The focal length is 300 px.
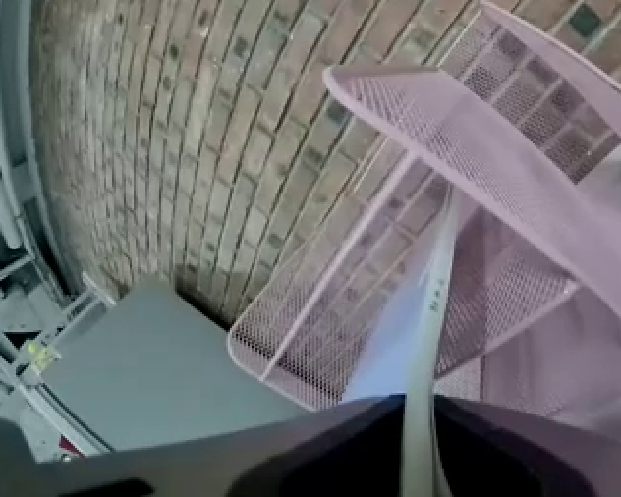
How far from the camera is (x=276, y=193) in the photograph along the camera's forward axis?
0.68 metres

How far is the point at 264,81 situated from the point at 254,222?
33.2 centimetres

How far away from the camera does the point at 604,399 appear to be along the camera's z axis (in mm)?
91

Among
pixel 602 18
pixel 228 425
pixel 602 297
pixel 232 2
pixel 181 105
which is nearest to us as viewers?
pixel 602 297

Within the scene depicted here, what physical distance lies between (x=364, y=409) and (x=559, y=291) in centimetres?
8.5

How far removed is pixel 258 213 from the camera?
2.417 ft

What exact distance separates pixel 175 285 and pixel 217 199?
0.53 m

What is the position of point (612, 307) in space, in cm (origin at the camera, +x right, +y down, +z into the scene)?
(11.2, 2.4, 7.3)

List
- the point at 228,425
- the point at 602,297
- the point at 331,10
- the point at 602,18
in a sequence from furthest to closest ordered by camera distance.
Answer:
the point at 228,425 > the point at 331,10 > the point at 602,18 > the point at 602,297

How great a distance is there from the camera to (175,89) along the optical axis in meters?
0.66

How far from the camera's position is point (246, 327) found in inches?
10.37

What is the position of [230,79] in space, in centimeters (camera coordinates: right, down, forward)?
(-17.6, -33.3, 58.0)

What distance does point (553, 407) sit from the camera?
4.78 inches

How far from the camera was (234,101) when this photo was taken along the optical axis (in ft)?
1.98

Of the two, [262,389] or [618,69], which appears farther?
[262,389]

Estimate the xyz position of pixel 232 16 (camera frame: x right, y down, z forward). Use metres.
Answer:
(-0.177, -0.430, 0.508)

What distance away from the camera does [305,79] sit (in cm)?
50.6

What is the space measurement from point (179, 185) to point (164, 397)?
0.58 m

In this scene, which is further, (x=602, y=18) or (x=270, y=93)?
(x=270, y=93)

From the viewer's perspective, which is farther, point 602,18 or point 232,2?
point 232,2

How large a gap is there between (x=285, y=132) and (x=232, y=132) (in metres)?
0.14

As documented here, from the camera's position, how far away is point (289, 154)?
60.6 centimetres

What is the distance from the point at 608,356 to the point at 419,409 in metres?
0.12
